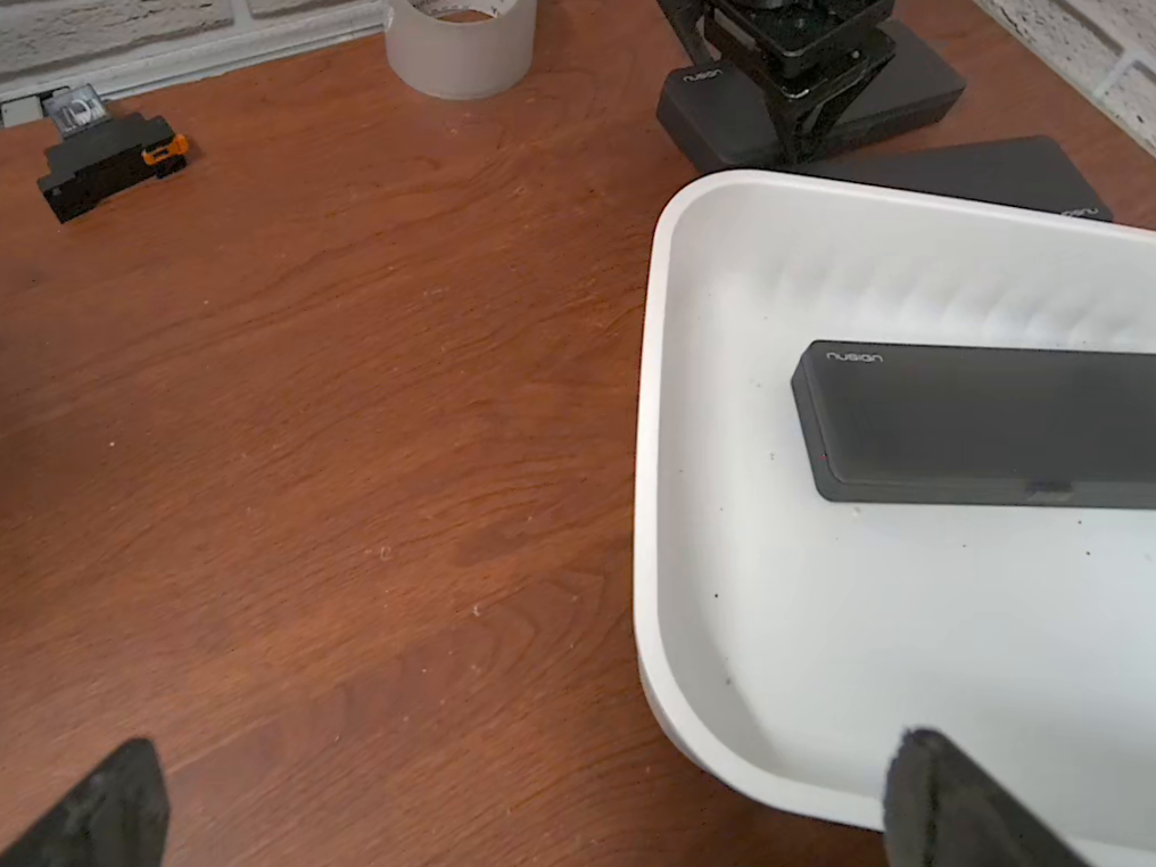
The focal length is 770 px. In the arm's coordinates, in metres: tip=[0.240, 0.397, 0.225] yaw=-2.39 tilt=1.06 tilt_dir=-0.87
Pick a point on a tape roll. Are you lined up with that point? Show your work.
Tape roll: pixel (462, 59)
Where the gripper would land if it went straight down: (483, 860)
Error right in the image ≈ -0.031 m
Error up in the image ≈ 0.381 m
Image right, in the arm's axes = (cos(yaw), sin(yaw)) = (cos(-2.39), sin(-2.39)) = (-0.731, -0.683)
Image up, in the arm's axes = (-sin(yaw), cos(yaw)) = (0.683, -0.731)
Move = error right × image right + error up × image up = -0.031 × (-0.731, -0.683) + 0.381 × (0.683, -0.731) = (0.283, -0.257) m
Goal = tip + move = (0.240, 0.397) + (0.283, -0.257) = (0.523, 0.140) m
Distance to move = √(0.283² + (-0.257)²) = 0.382 m
Lined up (within 0.02 m)? 0.382 ≥ 0.02, so no
